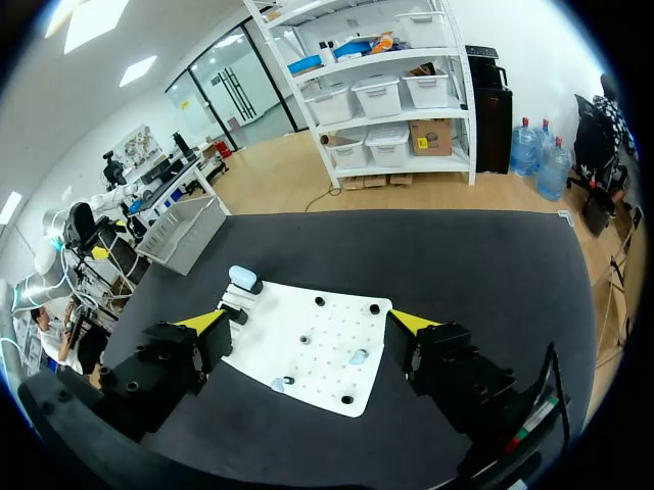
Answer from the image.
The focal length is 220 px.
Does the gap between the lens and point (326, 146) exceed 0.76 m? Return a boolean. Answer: True
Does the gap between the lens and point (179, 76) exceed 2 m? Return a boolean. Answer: True
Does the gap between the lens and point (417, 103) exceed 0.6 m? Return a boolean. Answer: True
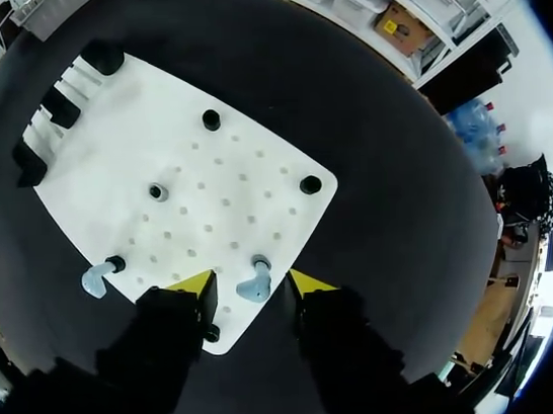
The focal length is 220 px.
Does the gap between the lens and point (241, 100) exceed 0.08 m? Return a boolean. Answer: True
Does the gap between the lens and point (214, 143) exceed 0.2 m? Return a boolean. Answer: False
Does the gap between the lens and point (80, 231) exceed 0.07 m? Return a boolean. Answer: True
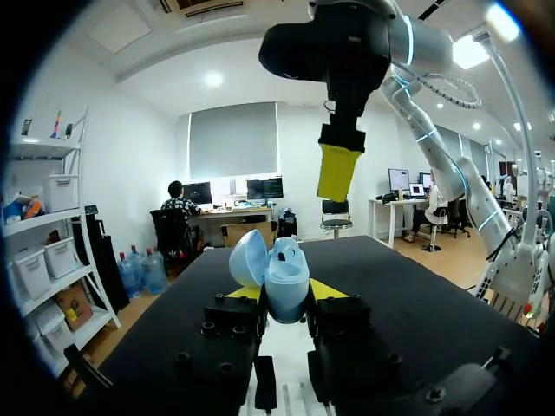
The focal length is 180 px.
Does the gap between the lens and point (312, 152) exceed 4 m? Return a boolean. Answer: False
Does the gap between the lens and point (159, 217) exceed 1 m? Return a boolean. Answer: True
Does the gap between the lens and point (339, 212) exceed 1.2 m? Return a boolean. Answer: True
